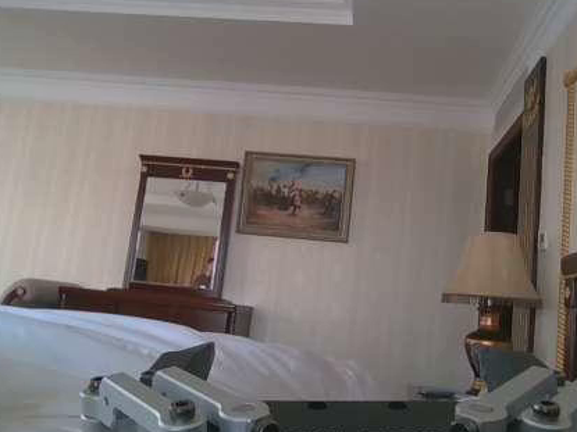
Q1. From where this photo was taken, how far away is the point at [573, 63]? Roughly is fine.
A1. About 221 cm.

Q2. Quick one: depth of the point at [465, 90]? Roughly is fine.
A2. About 365 cm.

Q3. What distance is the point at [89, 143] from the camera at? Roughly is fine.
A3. About 414 cm.

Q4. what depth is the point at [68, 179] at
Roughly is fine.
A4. About 411 cm.

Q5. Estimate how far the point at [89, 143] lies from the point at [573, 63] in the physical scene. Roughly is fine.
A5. About 329 cm.

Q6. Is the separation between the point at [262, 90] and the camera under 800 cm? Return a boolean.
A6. True

